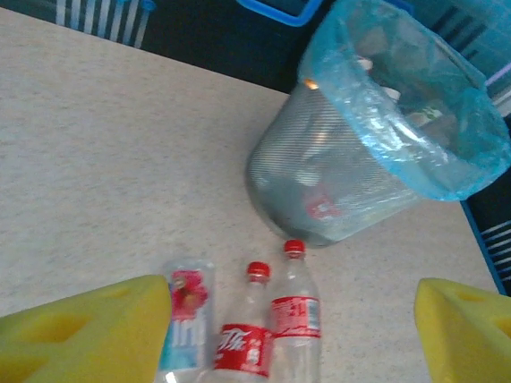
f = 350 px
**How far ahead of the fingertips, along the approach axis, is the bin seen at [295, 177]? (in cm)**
32.7 cm

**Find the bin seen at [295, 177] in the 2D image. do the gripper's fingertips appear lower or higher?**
lower

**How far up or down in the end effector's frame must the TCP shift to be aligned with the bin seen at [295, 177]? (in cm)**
down: 14.3 cm

